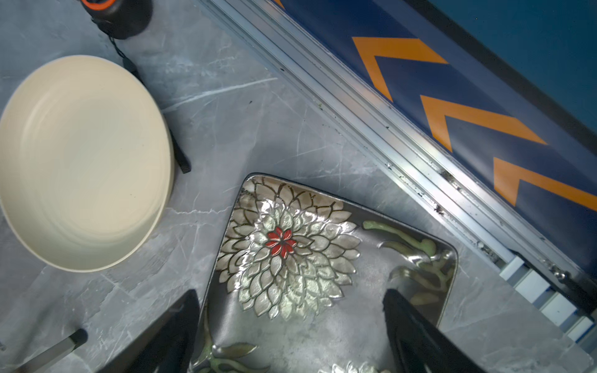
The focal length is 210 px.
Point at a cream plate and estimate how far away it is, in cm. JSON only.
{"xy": [85, 146], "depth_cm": 22.7}
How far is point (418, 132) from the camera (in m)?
0.229
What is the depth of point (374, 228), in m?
0.180
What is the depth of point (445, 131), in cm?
20.6
